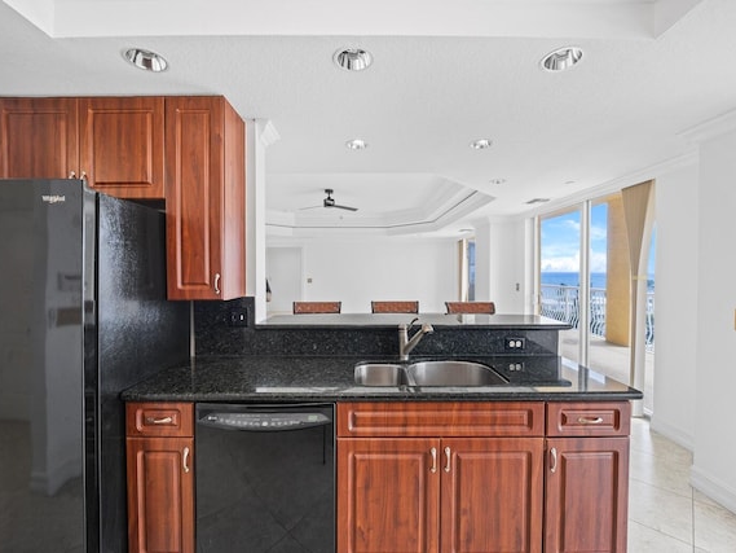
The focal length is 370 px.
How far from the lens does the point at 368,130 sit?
89.7 inches

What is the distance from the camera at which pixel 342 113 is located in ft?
6.69

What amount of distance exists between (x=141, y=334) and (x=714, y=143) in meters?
3.37

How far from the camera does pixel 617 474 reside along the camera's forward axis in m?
1.57

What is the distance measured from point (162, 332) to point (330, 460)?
3.47ft

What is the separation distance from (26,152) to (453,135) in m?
2.32

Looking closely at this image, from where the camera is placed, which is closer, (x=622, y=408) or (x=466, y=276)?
(x=622, y=408)

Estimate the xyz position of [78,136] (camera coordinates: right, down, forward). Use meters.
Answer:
(-1.45, -0.70, 1.84)

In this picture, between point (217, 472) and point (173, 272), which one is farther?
point (173, 272)

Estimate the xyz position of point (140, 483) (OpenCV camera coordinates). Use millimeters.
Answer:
(-956, 868, 1548)

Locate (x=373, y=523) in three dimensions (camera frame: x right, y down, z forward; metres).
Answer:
(0.02, 1.04, 1.56)

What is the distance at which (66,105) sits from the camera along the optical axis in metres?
1.84

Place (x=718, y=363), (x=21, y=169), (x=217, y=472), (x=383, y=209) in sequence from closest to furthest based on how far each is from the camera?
(x=217, y=472)
(x=21, y=169)
(x=718, y=363)
(x=383, y=209)

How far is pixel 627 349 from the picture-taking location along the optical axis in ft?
13.4

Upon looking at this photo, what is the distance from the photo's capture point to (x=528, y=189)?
386cm

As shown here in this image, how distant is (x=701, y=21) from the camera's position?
1.31m

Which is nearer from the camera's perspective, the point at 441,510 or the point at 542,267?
the point at 441,510

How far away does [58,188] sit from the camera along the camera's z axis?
130 centimetres

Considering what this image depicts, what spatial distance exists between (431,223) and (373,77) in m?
5.33

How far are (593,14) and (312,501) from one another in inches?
87.2

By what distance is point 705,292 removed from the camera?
2318 millimetres

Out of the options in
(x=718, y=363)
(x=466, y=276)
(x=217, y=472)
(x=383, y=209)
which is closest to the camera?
(x=217, y=472)

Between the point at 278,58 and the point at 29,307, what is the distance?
132cm
